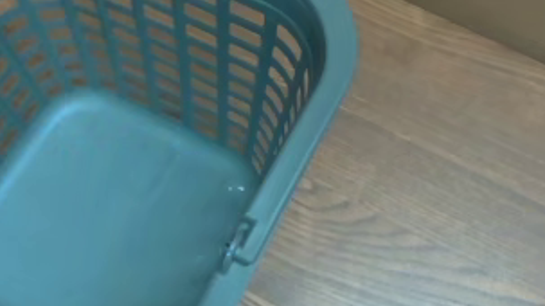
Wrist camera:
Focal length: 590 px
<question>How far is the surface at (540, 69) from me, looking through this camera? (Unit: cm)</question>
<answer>64.8 centimeters.</answer>
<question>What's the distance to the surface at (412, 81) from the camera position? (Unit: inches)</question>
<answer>25.0 inches.</answer>
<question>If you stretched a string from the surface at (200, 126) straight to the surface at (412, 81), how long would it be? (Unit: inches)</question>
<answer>9.6 inches.</answer>
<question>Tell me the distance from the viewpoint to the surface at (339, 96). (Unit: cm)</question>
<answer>30.5 centimeters.</answer>
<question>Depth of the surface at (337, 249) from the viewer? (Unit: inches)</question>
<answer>22.1 inches.</answer>
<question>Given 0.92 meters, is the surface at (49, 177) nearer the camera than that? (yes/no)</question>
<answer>Yes.</answer>
